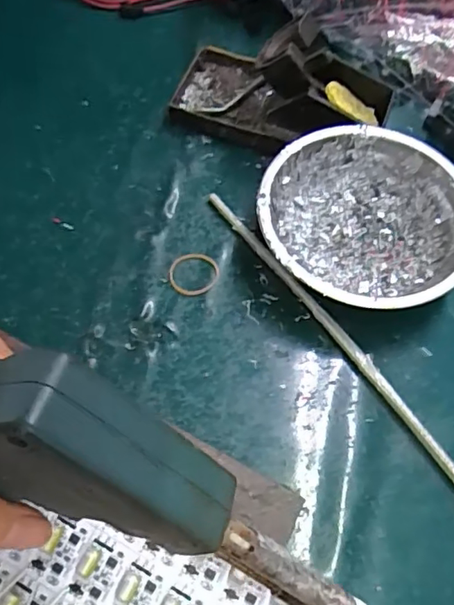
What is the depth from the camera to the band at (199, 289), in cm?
34.5
